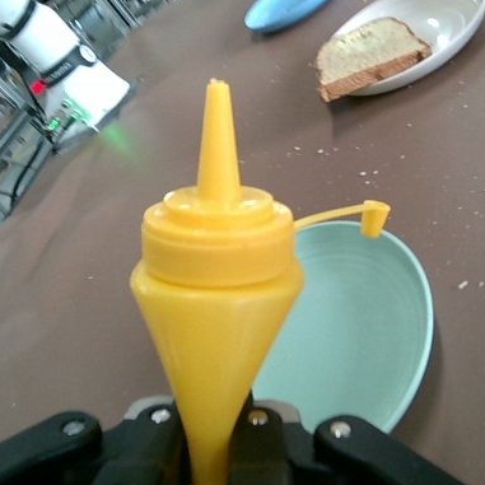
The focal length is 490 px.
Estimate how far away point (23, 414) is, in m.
0.501
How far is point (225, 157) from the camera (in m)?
0.117
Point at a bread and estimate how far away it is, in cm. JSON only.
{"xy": [382, 47], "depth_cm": 51.7}
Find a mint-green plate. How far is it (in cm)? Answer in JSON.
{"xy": [350, 349], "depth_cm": 32.7}
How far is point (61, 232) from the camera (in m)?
0.774
